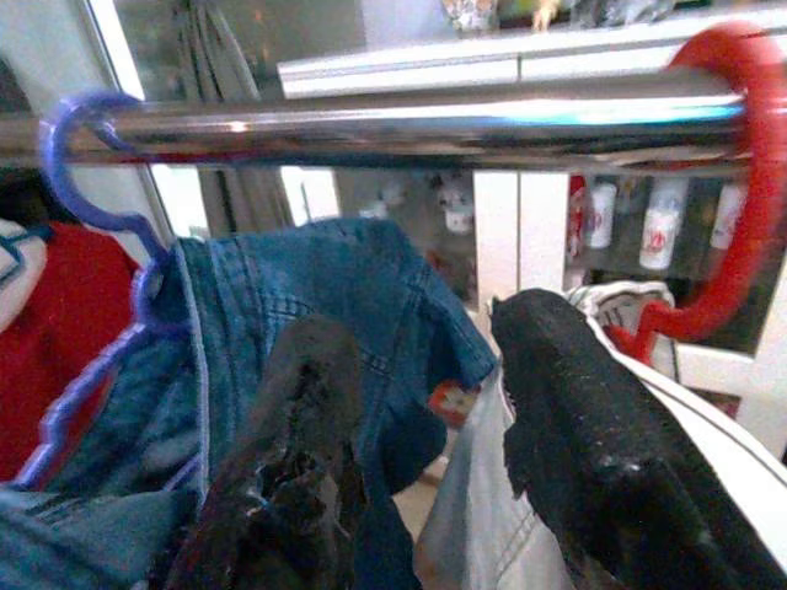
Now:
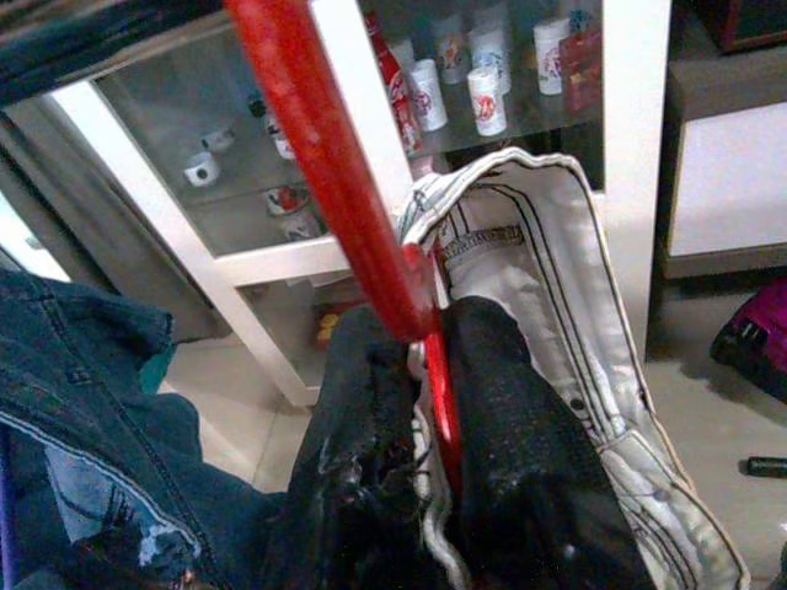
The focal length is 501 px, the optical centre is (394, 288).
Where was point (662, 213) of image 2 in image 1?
out of view
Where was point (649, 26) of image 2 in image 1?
out of view
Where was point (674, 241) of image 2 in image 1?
out of view
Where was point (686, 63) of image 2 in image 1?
out of view
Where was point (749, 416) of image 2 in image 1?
out of view
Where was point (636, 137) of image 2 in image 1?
out of view
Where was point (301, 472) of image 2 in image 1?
on the gripper
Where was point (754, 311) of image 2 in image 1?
out of view
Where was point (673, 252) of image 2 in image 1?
out of view
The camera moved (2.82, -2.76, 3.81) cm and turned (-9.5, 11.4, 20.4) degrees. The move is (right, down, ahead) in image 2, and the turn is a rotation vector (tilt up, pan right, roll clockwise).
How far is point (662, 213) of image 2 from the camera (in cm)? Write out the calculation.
Match in image 1: out of view, so can't triangulate
Depth: about 74.9 cm
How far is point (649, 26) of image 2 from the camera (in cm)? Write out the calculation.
Match in image 1: out of view, so can't triangulate
Depth: about 51.8 cm
